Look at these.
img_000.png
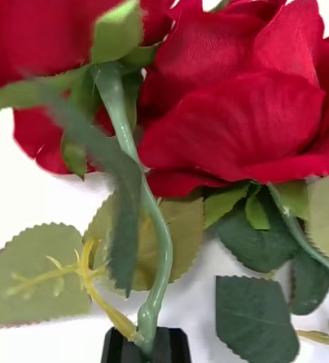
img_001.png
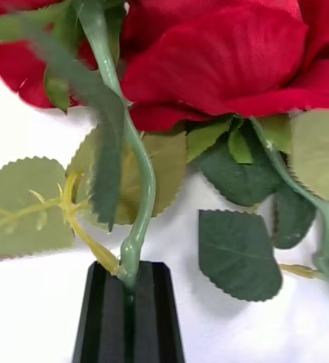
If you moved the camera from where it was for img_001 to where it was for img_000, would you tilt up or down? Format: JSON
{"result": "up"}
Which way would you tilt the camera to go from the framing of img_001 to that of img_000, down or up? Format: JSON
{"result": "up"}
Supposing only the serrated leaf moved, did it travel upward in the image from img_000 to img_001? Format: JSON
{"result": "yes"}
